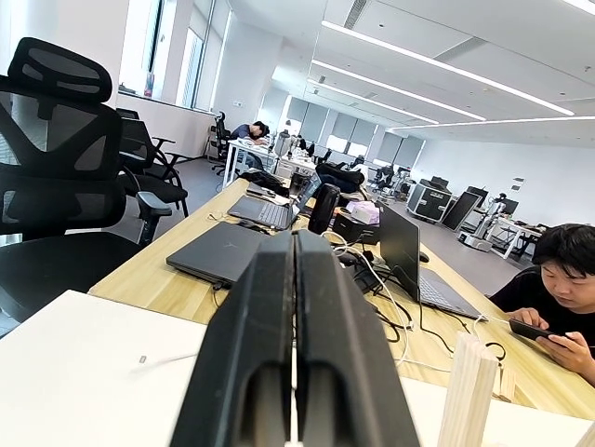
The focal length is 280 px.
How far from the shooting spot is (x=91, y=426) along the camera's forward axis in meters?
0.300

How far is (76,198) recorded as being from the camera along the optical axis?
1.166 m

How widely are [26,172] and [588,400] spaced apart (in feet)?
5.930

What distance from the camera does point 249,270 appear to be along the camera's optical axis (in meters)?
0.074

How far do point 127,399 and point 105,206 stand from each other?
3.851ft

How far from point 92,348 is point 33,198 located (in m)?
0.982

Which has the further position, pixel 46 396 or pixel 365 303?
pixel 46 396

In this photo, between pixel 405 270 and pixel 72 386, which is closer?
pixel 72 386

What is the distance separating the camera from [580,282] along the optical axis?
0.808 m

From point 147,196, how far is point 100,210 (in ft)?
0.676

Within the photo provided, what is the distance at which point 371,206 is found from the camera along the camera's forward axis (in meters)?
1.332

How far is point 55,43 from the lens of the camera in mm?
1036

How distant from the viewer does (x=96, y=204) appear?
1.233 metres

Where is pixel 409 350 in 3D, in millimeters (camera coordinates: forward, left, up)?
(623, -252, -265)

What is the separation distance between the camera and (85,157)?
3.881 feet

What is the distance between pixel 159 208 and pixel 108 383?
0.956 m

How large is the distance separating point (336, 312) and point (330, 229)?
1.308 meters

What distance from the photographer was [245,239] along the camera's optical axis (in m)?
0.855

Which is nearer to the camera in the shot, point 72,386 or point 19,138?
point 72,386

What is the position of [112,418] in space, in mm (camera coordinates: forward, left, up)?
(314, 205, -210)

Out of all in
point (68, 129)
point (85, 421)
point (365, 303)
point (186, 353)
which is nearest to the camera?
point (365, 303)

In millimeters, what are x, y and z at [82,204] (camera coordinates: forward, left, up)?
(1186, 894, 109)

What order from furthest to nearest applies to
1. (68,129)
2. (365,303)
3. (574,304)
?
(68,129) > (574,304) > (365,303)
